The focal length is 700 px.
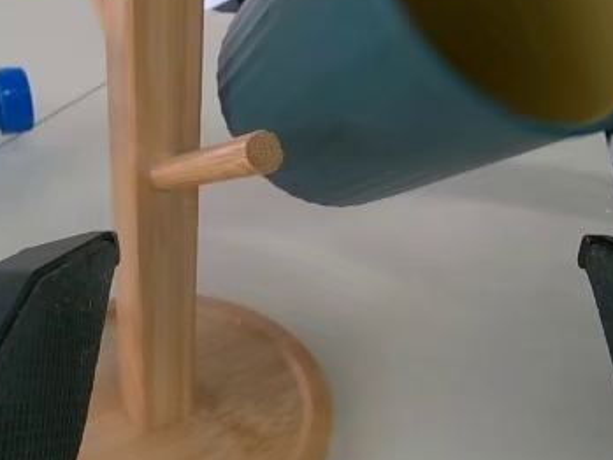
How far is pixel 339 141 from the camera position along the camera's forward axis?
16.4cm

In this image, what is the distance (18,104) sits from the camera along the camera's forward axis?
16.49 inches

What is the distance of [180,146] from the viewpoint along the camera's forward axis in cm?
19.2

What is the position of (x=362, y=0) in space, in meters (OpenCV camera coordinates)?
(0.010, -0.043, 0.128)

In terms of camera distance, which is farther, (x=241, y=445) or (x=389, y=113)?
(x=241, y=445)

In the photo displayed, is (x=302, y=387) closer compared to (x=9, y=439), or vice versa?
(x=9, y=439)

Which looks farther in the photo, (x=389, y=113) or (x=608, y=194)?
(x=608, y=194)

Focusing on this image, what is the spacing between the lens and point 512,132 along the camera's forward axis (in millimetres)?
133

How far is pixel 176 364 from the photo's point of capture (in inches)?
9.28

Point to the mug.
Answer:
(438, 4)

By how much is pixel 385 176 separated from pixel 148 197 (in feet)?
0.22

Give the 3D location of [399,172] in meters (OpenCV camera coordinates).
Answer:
(0.023, -0.014, 0.169)

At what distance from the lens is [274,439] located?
0.25 meters

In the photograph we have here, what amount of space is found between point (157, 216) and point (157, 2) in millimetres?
61

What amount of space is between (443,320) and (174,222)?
176 mm

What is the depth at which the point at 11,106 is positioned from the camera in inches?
16.37

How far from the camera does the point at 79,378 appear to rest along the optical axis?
8.7 centimetres

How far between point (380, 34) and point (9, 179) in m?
0.34
